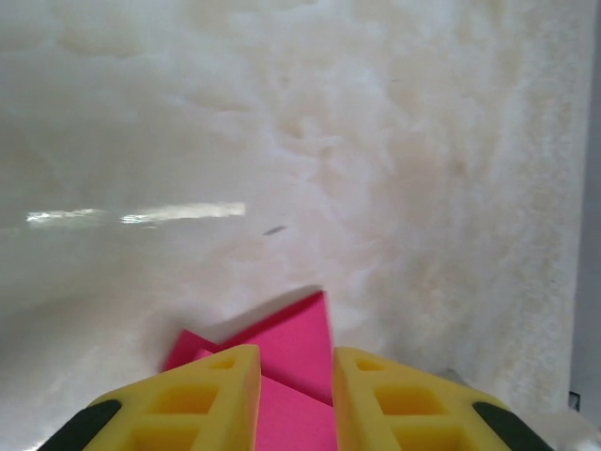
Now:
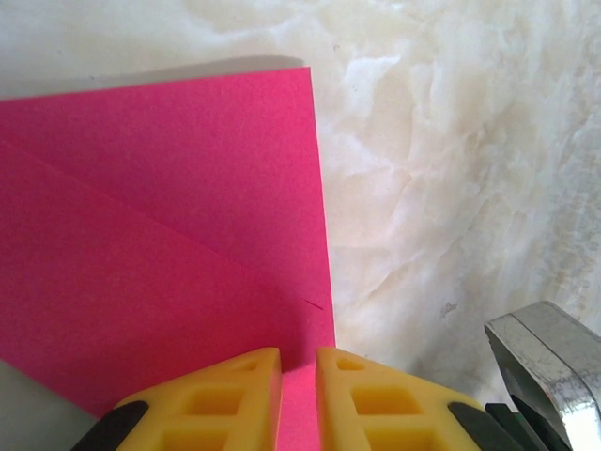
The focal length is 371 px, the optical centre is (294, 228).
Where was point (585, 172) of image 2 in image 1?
[514, 284]
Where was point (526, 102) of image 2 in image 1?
[456, 258]
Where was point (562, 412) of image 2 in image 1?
out of view
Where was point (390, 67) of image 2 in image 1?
[371, 270]
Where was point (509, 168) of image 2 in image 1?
[450, 298]
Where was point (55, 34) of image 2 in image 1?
[250, 304]
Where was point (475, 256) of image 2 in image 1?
[432, 358]
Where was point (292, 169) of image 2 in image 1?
[328, 334]
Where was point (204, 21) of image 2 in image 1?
[295, 281]
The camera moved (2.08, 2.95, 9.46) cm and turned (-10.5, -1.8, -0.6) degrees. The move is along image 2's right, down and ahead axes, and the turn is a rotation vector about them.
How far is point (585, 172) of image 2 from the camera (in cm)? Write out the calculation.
In image 1: (514, 284)
Lens distortion: small
Without the rotation = (514, 284) rotated by (10.5, 1.8, 0.6) degrees = (527, 218)
Parallax in x = 527 − 585 = -58 px
Pixels from centre = 527 − 294 = 233 px
Depth = (focal length × move right − pixels from centre × move ahead) / parallax = (371 × 2.08 − 233 × 9.46) / (-58) = (771.68 − 2204.18) / (-58) = -1432.5 / (-58) = 24.7 cm
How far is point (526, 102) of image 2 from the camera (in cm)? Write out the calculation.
In image 1: (456, 258)
Lens distortion: small
Without the rotation = (456, 258) rotated by (10.5, 1.8, 0.6) degrees = (470, 192)
Parallax in y = 192 − 102 = 90 px
Pixels from centre = 192 − 228 = -36 px
Depth = (focal length × move down − pixels from centre × move ahead) / parallax = (371 × 2.95 − (-36) × 9.46) / 90 = (1094.45 − (-340.56)) / 90 = 1435.01 / 90 = 15.9 cm
